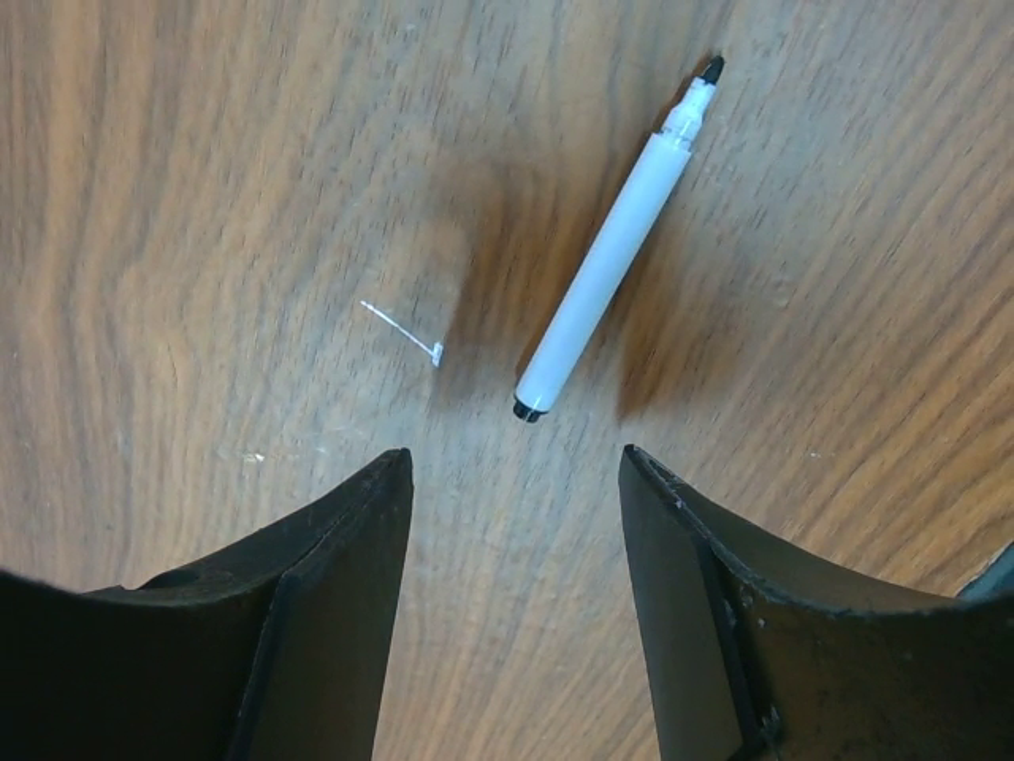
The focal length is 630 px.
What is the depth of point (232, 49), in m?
0.130
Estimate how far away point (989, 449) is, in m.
0.157
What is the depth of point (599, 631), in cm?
20.0
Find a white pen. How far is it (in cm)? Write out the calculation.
Pixel: (659, 165)
Edges: (520, 418), (720, 57)
Apparent span = √((720 − 520)² + (418 − 57)²) = 413 px
Actual span ≈ 8.8 cm
Depth = focal length × actual span / apparent span = 630 × 8.8 / 413 = 13.4 cm
